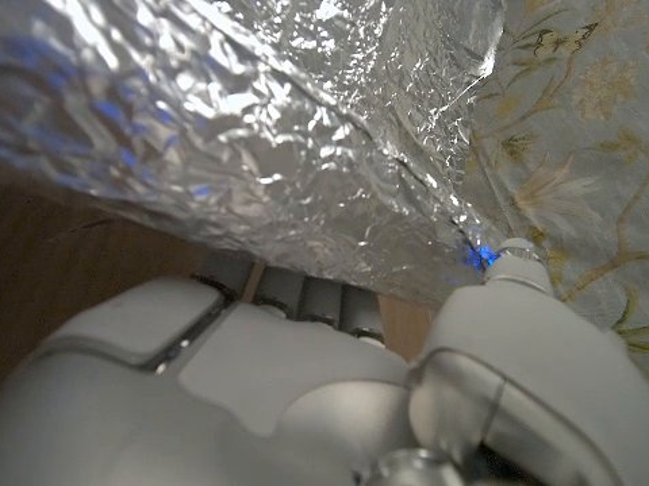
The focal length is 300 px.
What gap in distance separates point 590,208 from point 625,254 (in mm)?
67

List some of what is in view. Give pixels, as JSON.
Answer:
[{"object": "foil", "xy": [203, 122]}]

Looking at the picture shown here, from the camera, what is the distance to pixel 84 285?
0.158 meters

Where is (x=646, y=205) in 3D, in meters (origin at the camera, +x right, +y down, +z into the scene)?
(0.382, -0.041, 0.334)

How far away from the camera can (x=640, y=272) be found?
0.322m

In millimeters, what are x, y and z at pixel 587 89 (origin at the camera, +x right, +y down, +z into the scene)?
(382, -206, 420)

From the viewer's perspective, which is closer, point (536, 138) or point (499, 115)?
point (536, 138)

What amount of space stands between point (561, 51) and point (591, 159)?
7.66 inches

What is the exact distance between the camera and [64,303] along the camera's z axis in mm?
149

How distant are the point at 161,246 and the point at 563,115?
547mm

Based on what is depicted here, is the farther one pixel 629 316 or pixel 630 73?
pixel 630 73

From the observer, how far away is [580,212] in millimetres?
380

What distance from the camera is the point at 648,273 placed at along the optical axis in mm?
317

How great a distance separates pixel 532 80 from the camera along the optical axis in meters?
0.489

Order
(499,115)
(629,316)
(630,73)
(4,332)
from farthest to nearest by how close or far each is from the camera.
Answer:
(499,115)
(630,73)
(629,316)
(4,332)

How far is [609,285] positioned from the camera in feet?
1.108

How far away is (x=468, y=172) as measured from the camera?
53.0 cm

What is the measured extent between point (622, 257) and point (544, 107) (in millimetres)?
245
